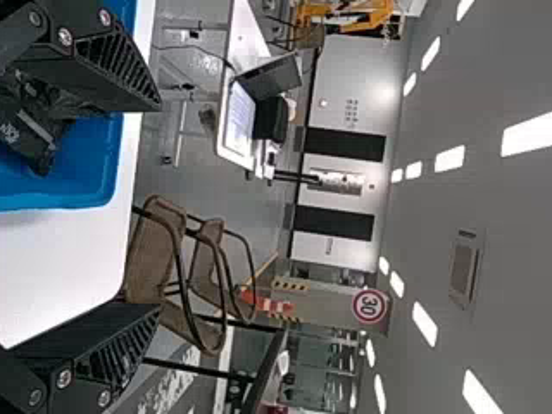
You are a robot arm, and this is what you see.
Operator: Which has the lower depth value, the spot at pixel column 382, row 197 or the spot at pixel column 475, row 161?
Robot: The spot at pixel column 475, row 161.
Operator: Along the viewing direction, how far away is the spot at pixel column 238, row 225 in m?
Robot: 4.91 meters.
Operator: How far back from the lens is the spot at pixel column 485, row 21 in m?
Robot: 4.54 meters.
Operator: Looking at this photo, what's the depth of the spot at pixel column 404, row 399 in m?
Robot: 5.82 meters.
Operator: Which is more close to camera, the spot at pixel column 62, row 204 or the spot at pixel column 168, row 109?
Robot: The spot at pixel column 62, row 204.
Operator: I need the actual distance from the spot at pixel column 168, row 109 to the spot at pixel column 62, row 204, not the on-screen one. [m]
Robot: 2.18 meters.
